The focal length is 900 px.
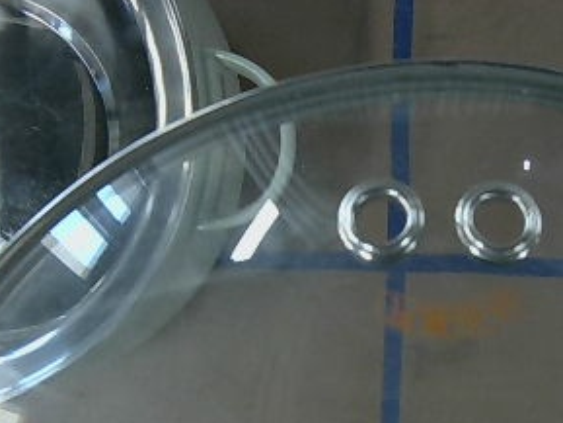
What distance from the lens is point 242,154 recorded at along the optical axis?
0.201 meters

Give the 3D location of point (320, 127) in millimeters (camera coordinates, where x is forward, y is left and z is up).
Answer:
(198, -9, 18)

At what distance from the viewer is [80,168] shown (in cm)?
45.1

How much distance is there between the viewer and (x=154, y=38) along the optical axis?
1.200 ft

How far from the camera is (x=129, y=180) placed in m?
0.201

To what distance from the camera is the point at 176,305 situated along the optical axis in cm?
22.1

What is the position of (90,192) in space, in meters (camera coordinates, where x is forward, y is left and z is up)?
(0.201, 0.040, 0.004)

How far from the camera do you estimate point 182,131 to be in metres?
0.196

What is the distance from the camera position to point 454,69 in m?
0.186

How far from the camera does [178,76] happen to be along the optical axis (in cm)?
36.3

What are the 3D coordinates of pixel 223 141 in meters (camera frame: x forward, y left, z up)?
(0.198, 0.012, 0.015)

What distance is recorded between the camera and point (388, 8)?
1.576 feet

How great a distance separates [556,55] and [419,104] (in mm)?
307
